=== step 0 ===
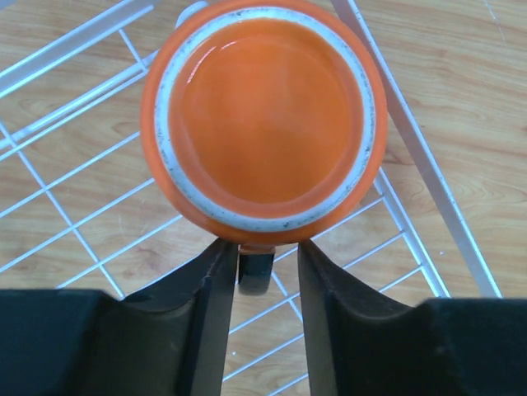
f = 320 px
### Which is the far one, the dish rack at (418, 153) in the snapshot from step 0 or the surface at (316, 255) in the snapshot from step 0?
the dish rack at (418, 153) in the snapshot from step 0

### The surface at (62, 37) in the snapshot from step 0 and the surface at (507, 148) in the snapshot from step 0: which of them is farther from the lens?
the surface at (507, 148) in the snapshot from step 0

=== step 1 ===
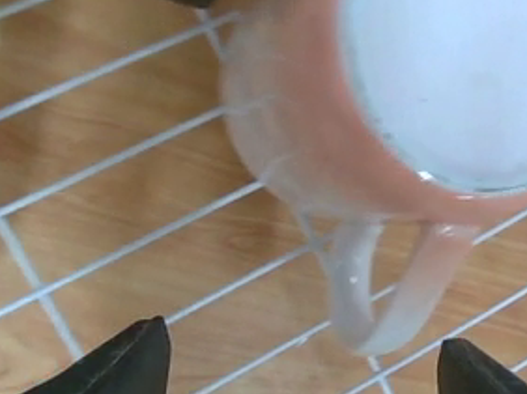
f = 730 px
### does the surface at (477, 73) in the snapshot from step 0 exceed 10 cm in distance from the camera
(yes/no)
yes

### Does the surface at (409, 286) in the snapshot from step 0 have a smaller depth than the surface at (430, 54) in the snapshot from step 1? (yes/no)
no

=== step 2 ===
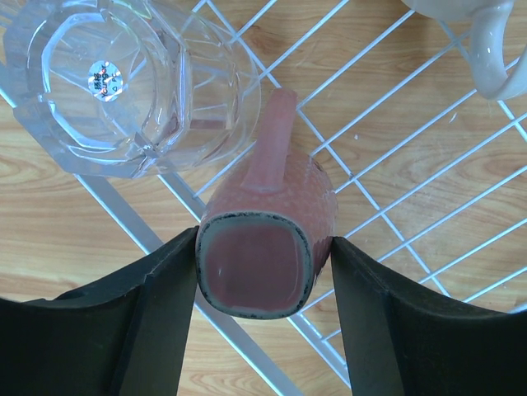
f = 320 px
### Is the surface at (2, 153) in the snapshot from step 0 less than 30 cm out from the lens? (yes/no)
yes

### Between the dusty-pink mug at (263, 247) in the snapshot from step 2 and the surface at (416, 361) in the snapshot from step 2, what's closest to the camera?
the surface at (416, 361) in the snapshot from step 2

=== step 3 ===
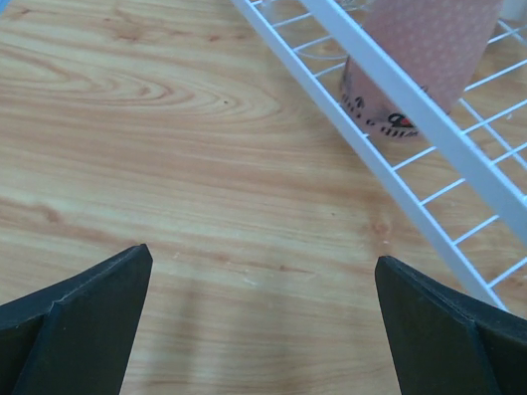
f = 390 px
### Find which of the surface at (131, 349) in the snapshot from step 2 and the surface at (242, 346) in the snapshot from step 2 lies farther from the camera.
the surface at (242, 346) in the snapshot from step 2

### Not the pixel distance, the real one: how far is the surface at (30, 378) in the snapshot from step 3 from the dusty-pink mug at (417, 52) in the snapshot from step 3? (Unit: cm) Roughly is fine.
19 cm

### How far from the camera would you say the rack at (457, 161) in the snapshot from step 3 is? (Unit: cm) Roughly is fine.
16 cm

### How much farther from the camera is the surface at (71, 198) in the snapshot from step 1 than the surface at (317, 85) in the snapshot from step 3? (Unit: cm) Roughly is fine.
4 cm

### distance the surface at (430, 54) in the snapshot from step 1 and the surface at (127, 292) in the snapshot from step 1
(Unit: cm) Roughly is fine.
16 cm

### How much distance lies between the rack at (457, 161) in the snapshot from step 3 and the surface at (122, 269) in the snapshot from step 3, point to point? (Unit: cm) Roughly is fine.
13 cm

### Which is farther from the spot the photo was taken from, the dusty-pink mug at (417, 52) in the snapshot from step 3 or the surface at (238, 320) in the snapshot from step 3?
the surface at (238, 320) in the snapshot from step 3

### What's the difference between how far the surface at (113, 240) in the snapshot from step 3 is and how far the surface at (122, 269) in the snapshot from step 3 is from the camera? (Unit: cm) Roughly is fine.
11 cm

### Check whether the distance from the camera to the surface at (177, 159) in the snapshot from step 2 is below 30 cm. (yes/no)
yes

